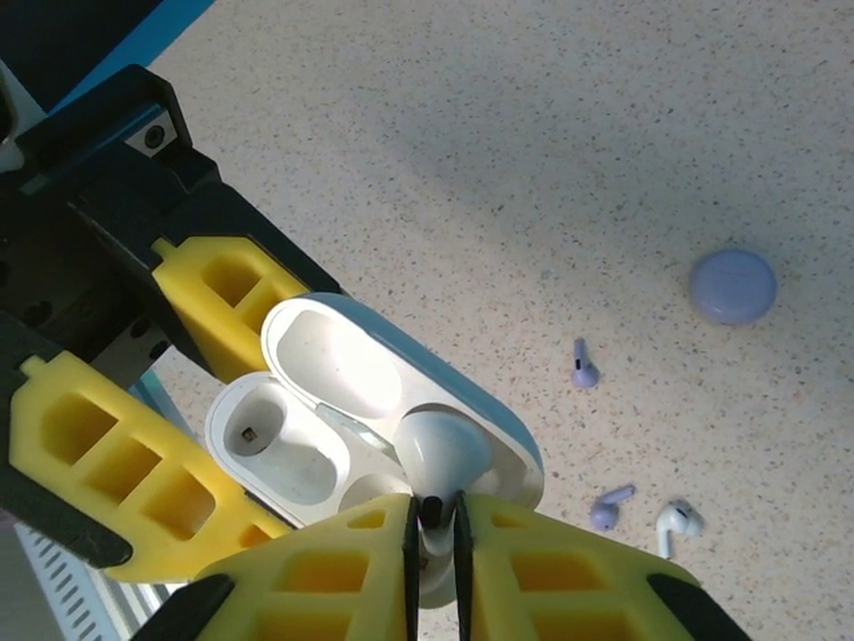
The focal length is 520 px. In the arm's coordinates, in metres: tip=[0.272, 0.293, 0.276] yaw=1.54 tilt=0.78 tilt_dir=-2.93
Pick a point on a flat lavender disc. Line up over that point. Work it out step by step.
Flat lavender disc: pixel (733, 285)
Where the gripper would land: (436, 520)
Offset right in the picture: about 0.134 m
Offset up in the picture: about 0.122 m
Picture right, in the arm's axes = (cos(yaw), sin(yaw)) = (cos(1.54), sin(1.54)) = (0.031, 1.000)
Picture up, in the arm's axes = (-sin(yaw), cos(yaw)) = (-1.000, 0.031)
Move = offset right * picture right + offset up * picture up = 0.134 * (0.031, 1.000) + 0.122 * (-1.000, 0.031) = (-0.118, 0.138) m
Goal = tip + move = (0.272, 0.293) + (-0.118, 0.138) = (0.154, 0.431) m
Length of the move = sqrt((-0.118)^2 + 0.138^2) = 0.182 m
Lined up already (within 0.02 m)? 0.182 >= 0.02, so no
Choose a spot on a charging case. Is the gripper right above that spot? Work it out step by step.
Charging case: pixel (300, 441)
Where the gripper would land: (436, 520)
Offset right in the picture: about -0.029 m
Offset up in the picture: about 0.015 m
Picture right, in the arm's axes = (cos(yaw), sin(yaw)) = (cos(1.54), sin(1.54)) = (0.031, 1.000)
Picture up, in the arm's axes = (-sin(yaw), cos(yaw)) = (-1.000, 0.031)
Move = offset right * picture right + offset up * picture up = -0.029 * (0.031, 1.000) + 0.015 * (-1.000, 0.031) = (-0.016, -0.029) m
Goal = tip + move = (0.272, 0.293) + (-0.016, -0.029) = (0.256, 0.264) m
Length of the move = sqrt((-0.016)^2 + (-0.029)^2) = 0.033 m
Lined up (within 0.02 m)? 0.033 >= 0.02, so no
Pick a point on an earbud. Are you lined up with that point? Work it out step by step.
Earbud: pixel (441, 454)
Where the gripper would land: (436, 520)
Offset right in the picture: about 0.002 m
Offset up in the picture: about 0.012 m
Picture right, in the arm's axes = (cos(yaw), sin(yaw)) = (cos(1.54), sin(1.54)) = (0.031, 1.000)
Picture up, in the arm's axes = (-sin(yaw), cos(yaw)) = (-1.000, 0.031)
Move = offset right * picture right + offset up * picture up = 0.002 * (0.031, 1.000) + 0.012 * (-1.000, 0.031) = (-0.012, 0.002) m
Goal = tip + move = (0.272, 0.293) + (-0.012, 0.002) = (0.260, 0.295) m
Length of the move = sqrt((-0.012)^2 + 0.002^2) = 0.012 m
Lined up (within 0.02 m)? 0.012 < 0.02, so yes
